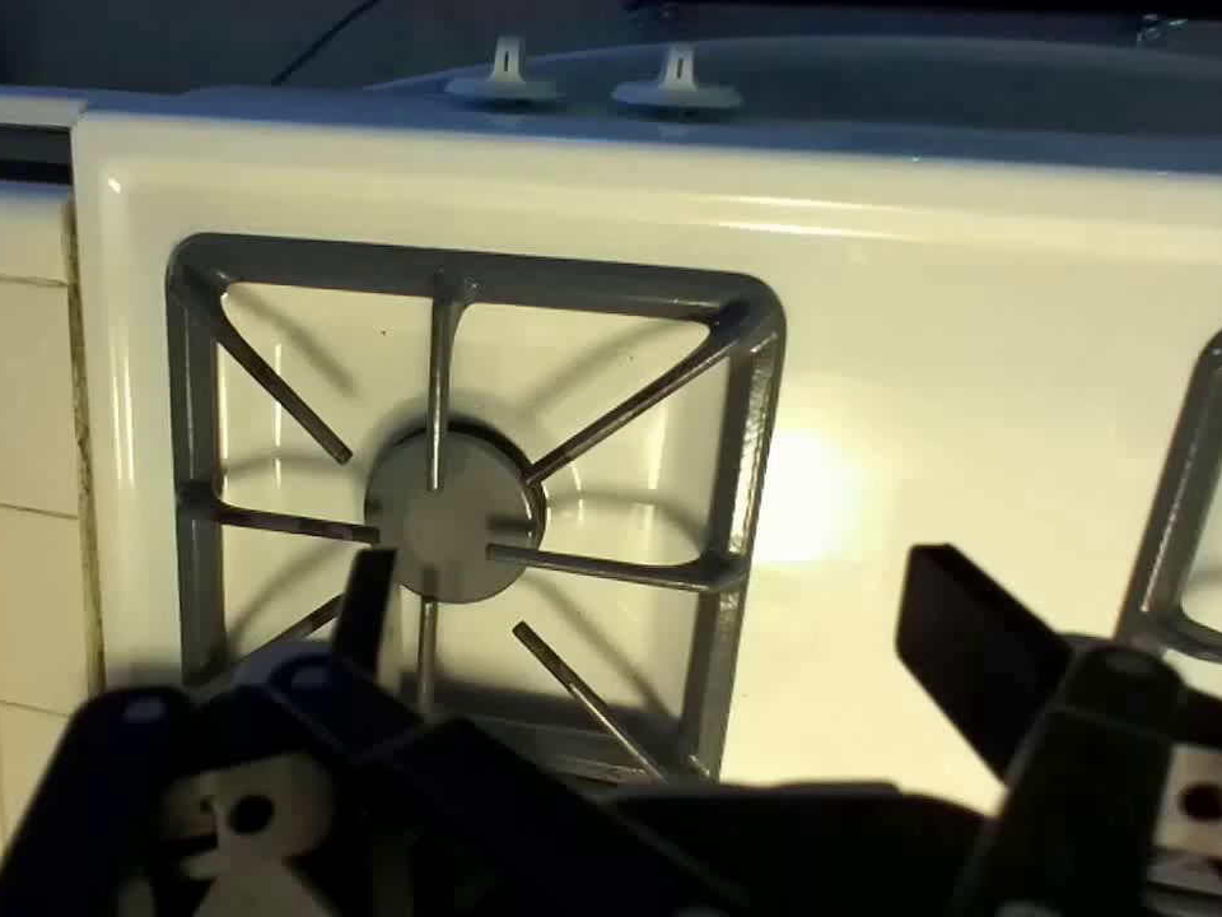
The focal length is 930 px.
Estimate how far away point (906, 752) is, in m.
0.41
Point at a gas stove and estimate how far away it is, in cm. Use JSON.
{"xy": [653, 364], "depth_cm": 38.9}
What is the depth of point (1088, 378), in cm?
34.7
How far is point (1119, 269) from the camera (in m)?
0.33
